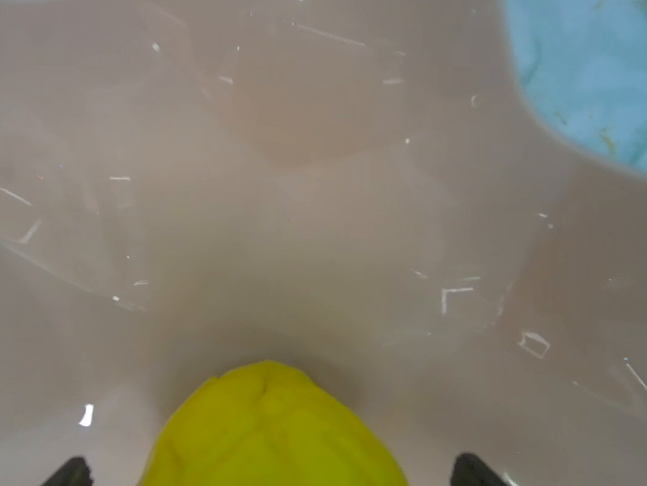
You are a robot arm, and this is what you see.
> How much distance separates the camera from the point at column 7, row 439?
9.5 cm
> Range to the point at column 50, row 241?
8.7 cm
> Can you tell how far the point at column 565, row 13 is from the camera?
13.6 cm
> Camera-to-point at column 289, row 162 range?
9.5 cm
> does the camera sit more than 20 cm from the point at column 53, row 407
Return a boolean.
false
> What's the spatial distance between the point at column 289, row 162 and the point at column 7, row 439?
9.9 cm
